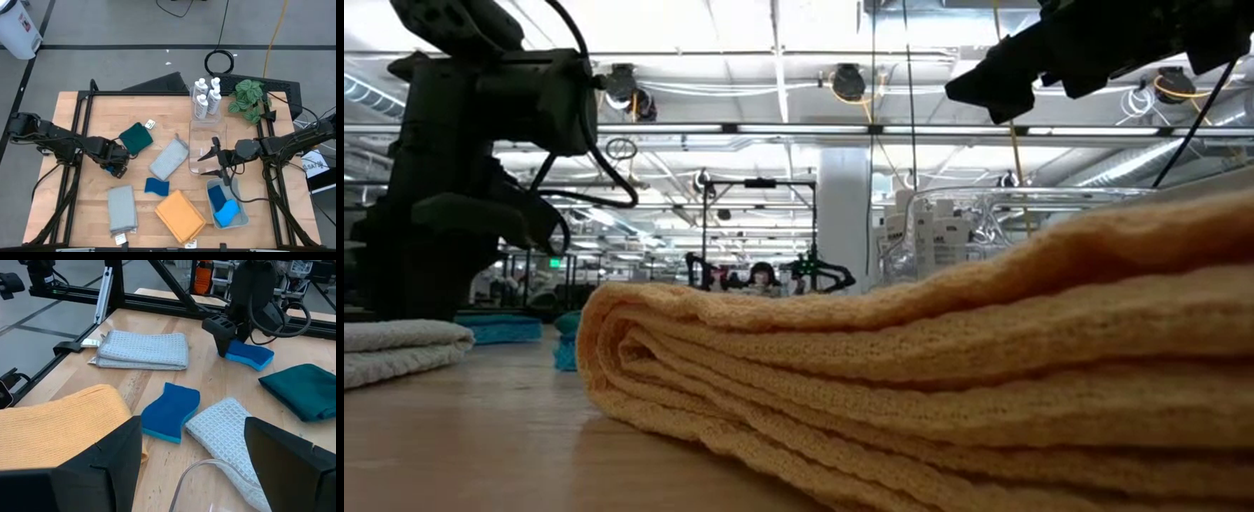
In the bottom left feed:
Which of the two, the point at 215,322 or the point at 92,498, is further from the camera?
the point at 215,322

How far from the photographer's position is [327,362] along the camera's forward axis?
19.23 inches

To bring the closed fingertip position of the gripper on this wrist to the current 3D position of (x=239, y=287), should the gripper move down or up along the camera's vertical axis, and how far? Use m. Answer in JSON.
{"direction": "up", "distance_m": 0.186}

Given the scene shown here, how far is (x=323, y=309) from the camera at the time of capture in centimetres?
290.0

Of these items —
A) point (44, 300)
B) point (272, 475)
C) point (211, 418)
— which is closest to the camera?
point (272, 475)

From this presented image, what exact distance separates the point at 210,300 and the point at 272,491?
728 millimetres

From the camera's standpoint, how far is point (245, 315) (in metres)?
0.42

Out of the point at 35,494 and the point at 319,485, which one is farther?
the point at 319,485

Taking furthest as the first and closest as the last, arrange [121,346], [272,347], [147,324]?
[147,324], [272,347], [121,346]

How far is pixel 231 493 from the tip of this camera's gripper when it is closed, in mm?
197

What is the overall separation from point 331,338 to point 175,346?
1.374ft

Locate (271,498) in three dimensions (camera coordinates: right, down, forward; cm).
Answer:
(3.8, 4.2, 8.2)

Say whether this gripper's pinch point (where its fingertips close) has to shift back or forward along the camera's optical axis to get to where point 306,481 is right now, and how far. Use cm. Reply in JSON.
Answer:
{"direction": "back", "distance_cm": 4.5}

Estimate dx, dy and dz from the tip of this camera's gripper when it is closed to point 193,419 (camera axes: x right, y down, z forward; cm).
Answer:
(2.3, 2.9, 21.6)

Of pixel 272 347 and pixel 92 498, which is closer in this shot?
pixel 92 498

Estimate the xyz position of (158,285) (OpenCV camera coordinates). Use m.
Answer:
(-0.132, -1.414, 3.188)

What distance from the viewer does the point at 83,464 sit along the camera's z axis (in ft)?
0.20

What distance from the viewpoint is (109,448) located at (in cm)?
7.1

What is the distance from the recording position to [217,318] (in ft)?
1.38

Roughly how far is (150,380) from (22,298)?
306.4cm

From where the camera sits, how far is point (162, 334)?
55.2 centimetres

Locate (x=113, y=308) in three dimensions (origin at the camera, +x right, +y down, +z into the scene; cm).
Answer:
(-15.3, -21.9, 64.4)

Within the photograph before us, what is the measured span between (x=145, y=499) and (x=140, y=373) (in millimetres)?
234

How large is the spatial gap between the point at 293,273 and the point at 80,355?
200.9 cm

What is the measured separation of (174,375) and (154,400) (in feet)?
0.26

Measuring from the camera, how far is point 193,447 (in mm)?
310

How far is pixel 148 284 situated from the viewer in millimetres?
3195
